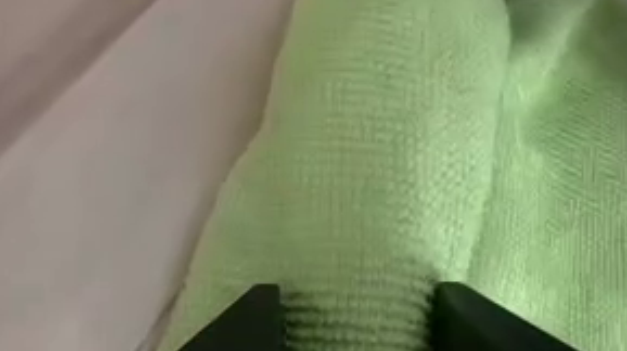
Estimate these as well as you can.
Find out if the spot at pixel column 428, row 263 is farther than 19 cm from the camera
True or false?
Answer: False
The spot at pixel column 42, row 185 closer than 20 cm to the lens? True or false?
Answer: True
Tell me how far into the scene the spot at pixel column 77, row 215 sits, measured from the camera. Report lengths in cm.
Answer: 11.8
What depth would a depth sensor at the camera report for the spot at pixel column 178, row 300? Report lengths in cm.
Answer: 12.1
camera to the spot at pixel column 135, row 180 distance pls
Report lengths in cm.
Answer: 12.5
